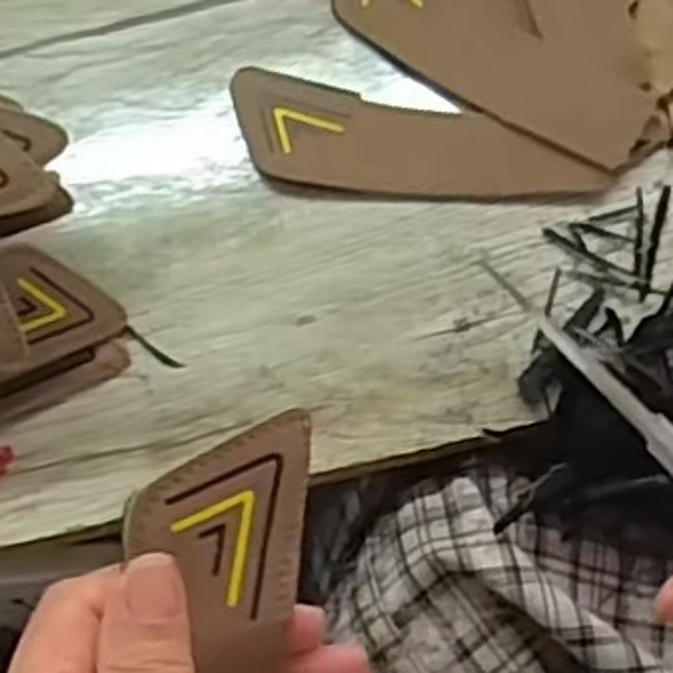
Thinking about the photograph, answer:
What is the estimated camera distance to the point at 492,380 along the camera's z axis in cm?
44.0

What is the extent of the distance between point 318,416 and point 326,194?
97 millimetres

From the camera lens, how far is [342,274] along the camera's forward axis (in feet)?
1.525

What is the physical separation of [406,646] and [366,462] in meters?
0.072

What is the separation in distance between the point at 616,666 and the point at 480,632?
5.3 cm

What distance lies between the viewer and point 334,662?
0.291 meters

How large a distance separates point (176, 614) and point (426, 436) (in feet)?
0.626

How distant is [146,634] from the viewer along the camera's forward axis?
0.846ft

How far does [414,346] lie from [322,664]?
0.598 feet

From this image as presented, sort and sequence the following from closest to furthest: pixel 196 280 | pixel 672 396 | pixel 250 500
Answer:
pixel 250 500 → pixel 672 396 → pixel 196 280

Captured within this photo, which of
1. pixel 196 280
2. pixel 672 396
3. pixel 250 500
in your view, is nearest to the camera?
pixel 250 500

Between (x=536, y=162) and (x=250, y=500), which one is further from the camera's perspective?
(x=536, y=162)

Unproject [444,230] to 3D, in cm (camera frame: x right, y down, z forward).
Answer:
(4.5, -4.2, 46.9)

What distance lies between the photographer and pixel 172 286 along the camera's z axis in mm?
472

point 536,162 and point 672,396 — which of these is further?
point 536,162

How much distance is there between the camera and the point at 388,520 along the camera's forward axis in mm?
446

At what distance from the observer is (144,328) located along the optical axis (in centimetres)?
46.4

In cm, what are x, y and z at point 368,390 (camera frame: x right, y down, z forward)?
(1.3, 2.2, 44.4)

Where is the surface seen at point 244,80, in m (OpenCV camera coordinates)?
(-0.037, -0.106, 0.496)

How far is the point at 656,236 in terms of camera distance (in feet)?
1.494

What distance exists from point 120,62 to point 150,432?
16.8 centimetres

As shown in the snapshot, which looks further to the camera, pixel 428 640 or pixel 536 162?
pixel 536 162

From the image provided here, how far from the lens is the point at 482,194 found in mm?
474
